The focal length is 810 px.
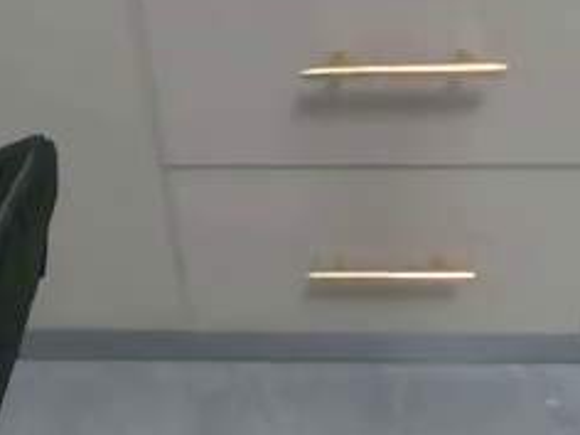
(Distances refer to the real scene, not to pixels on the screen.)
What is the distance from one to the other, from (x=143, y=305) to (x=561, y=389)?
45.5 centimetres

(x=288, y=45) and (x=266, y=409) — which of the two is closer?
(x=288, y=45)

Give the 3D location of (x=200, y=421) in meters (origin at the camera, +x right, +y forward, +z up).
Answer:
(-0.094, 0.859, -0.213)

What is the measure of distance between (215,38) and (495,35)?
0.733 feet

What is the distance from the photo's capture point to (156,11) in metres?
0.625

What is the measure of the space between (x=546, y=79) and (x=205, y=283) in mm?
399

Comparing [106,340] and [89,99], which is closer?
[89,99]

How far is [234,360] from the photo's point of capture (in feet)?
3.006

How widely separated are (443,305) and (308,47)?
0.354 metres

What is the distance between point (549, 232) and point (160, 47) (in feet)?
1.336

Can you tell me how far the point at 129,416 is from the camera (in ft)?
2.855

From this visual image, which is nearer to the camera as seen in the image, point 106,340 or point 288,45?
point 288,45

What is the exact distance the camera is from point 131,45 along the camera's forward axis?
64.8cm

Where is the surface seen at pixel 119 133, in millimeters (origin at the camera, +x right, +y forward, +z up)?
(-150, 711, 74)

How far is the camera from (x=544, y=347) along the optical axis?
89.8 centimetres

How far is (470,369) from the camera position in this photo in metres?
0.885

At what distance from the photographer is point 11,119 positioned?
2.321ft

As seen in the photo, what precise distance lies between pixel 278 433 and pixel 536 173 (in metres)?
0.372

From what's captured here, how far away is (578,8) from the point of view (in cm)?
61.2

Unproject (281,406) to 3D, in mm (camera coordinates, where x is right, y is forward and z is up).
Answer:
(-9, 868, -200)

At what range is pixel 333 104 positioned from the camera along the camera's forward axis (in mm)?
678
